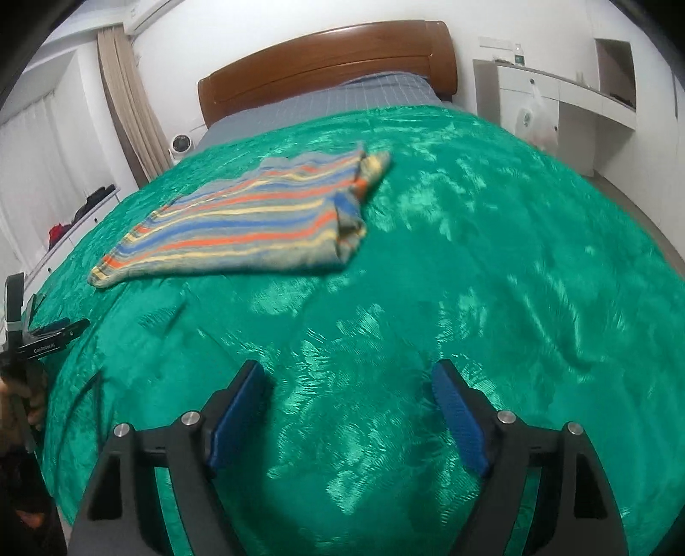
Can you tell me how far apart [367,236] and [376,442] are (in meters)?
0.147

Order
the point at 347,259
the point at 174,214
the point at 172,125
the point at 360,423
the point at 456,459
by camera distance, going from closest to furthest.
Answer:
1. the point at 456,459
2. the point at 360,423
3. the point at 347,259
4. the point at 174,214
5. the point at 172,125

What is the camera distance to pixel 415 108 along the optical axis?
2.260 feet

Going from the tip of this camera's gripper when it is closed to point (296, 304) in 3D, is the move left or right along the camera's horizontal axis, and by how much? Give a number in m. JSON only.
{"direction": "left", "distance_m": 0.032}

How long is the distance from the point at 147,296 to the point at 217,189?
10.14 inches

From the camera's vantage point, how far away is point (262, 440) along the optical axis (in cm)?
10.2

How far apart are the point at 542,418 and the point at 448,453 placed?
44 millimetres

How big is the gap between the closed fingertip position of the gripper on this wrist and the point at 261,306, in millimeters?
72

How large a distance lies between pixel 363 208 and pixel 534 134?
4.980ft

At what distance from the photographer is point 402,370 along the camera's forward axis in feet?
0.372

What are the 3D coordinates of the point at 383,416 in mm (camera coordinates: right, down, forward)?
(16, 53, 100)

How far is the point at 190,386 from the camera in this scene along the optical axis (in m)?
0.129

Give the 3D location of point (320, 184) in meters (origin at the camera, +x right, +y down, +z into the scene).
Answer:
(-0.030, -0.122, 0.280)

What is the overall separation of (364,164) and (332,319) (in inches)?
8.81

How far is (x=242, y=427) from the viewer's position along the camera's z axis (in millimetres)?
85

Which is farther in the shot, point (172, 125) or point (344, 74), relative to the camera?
point (172, 125)

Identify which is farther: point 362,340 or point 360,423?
point 362,340

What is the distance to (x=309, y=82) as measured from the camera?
1294 millimetres

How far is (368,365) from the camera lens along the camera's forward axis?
0.119 m

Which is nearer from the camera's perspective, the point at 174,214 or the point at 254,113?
the point at 174,214

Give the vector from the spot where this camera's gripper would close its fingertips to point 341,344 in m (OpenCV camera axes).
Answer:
(-0.004, -0.010, 0.001)

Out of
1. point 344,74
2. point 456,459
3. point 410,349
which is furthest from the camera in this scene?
point 344,74

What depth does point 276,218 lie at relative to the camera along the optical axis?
9.39 inches

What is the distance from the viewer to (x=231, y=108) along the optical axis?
145.8cm

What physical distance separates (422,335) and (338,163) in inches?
11.13

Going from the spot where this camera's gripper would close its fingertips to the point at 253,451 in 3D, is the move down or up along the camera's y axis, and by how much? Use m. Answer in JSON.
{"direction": "down", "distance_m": 0.036}

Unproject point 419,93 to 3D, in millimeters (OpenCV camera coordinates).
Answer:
(376, -1020, 1021)
